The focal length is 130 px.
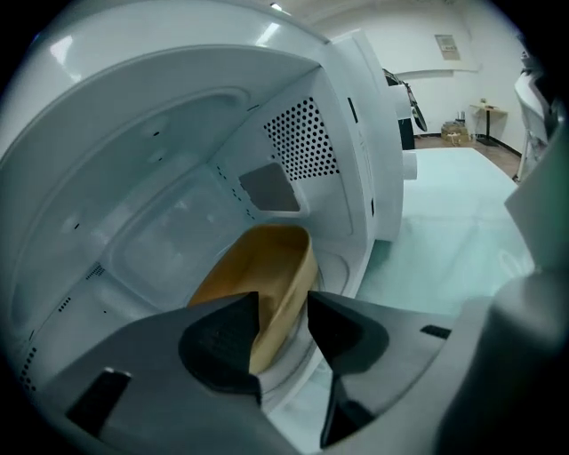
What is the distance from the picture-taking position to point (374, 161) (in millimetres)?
115

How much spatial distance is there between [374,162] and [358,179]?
4.2cm

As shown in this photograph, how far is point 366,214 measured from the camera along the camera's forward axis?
123 mm

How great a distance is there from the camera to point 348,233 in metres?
0.148

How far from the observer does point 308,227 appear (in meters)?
0.180

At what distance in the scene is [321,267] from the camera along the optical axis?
0.508 ft

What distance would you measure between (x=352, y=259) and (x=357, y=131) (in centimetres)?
13.3

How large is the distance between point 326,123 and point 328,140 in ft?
0.046

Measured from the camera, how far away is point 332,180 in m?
0.116

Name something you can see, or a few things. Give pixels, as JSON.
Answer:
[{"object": "tan container", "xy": [259, 267]}]

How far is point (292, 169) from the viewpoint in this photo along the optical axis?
0.131 metres

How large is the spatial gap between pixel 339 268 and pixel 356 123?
0.485 ft

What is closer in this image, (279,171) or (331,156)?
(331,156)

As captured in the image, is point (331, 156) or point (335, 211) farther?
point (335, 211)

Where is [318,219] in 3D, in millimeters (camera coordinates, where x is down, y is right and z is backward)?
(-8, 43, -160)

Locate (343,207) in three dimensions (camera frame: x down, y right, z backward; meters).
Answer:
(-0.020, 0.061, -0.129)

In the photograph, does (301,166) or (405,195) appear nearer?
(301,166)

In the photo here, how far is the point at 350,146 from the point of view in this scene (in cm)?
8.8
